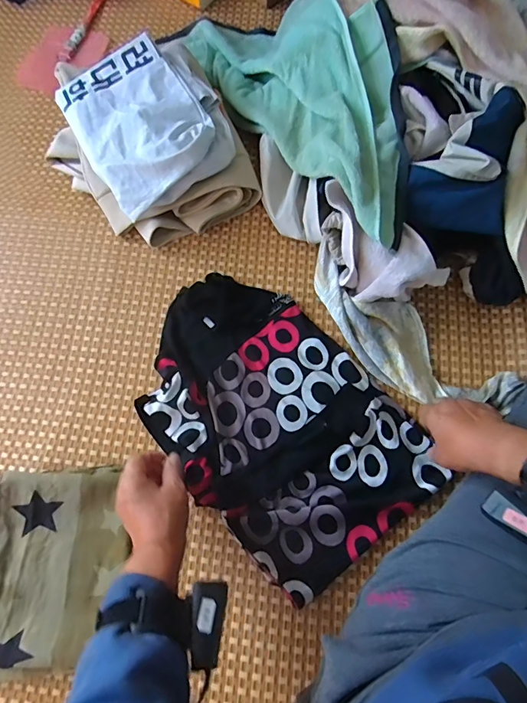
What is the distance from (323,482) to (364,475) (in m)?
0.055

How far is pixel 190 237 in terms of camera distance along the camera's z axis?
0.664 metres

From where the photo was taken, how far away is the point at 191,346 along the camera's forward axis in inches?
23.60

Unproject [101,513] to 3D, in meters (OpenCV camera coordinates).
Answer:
(-0.202, 0.202, 0.530)

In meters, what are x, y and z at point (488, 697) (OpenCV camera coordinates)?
(0.104, 0.160, 0.197)

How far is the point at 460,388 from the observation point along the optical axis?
581 mm

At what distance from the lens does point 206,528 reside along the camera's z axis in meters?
0.540

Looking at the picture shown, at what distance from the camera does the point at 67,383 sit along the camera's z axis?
604mm

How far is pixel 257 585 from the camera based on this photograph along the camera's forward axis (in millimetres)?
515

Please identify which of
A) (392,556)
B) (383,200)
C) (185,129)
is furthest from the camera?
(185,129)

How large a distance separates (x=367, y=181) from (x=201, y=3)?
556 millimetres

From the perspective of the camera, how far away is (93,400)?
59.4 centimetres

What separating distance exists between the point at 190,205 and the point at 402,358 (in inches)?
15.19

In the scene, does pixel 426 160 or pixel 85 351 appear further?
pixel 85 351

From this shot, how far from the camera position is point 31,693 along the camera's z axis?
1.588ft

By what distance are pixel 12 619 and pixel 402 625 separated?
433 mm

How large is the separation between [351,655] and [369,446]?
23.9 cm

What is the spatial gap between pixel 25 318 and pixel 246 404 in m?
0.353

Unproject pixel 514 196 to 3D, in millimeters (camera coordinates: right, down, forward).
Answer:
(329, -204, 559)

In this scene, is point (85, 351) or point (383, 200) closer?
point (383, 200)

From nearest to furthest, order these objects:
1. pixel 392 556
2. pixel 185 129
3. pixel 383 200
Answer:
pixel 392 556, pixel 383 200, pixel 185 129

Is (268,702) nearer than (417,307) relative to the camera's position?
Yes

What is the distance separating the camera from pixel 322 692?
1.238 feet
